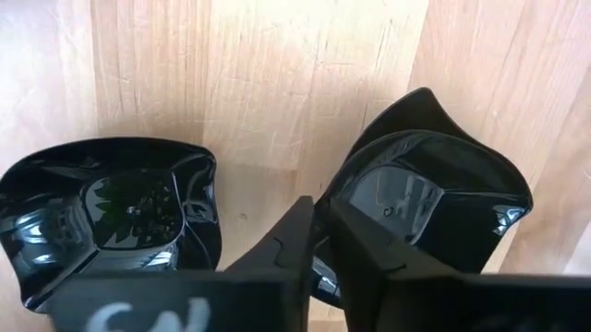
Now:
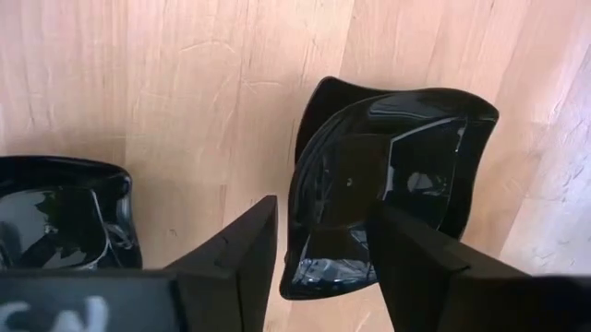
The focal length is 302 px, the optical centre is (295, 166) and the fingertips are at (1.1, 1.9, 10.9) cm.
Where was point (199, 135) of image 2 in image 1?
[273, 119]
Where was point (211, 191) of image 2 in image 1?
[282, 176]
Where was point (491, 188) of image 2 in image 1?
[573, 174]
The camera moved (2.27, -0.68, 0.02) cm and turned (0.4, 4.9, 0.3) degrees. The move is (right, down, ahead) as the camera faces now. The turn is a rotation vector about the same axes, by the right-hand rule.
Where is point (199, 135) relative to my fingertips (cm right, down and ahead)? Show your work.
Match in image 1: (273, 119)
Lens distortion: small
Corrected for the turn = (273, 119) rotated by (-0.4, -4.9, -0.3) degrees = (247, 121)
Parallax in x = 247 - 199 = 48 px
Pixels from centre = 247 - 295 = -48 px
Depth = (focal length * move right - pixels from centre * move ahead) / parallax = (302 * 2.27 - (-48) * 0.02) / 48 = (685.54 - (-0.96)) / 48 = 686.5 / 48 = 14.3 cm
Right of the camera = (x - centre x) * depth / focal length = (199 - 295) * 14.3 / 302 = -4.5 cm
Down from the camera = (y - centre y) * depth / focal length = (135 - 166) * 14.3 / 302 = -1.5 cm
Offset = (right, down, depth) - fingertips = (-4.5, -1.5, 14.3) - (1.1, 1.9, 10.9) = (-5.6, -3.4, 3.4) cm
Would the fingertips close on that exact spot? no
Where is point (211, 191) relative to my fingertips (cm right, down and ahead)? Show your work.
Match in image 1: (282, 176)
Lens distortion: small
Corrected for the turn = (282, 176) rotated by (-0.4, -4.9, -0.3) degrees = (256, 178)
Parallax in x = 256 - 211 = 45 px
Pixels from centre = 256 - 295 = -39 px
Depth = (focal length * move right - pixels from centre * move ahead) / parallax = (302 * 2.27 - (-39) * 0.02) / 45 = (685.54 - (-0.78)) / 45 = 686.32 / 45 = 15.3 cm
Right of the camera = (x - centre x) * depth / focal length = (211 - 295) * 15.3 / 302 = -4.3 cm
Down from the camera = (y - centre y) * depth / focal length = (191 - 166) * 15.3 / 302 = 1.3 cm
Offset = (right, down, depth) - fingertips = (-4.3, 1.3, 15.3) - (1.1, 1.9, 10.9) = (-5.4, -0.6, 4.4) cm
Would the fingertips close on that exact spot? no
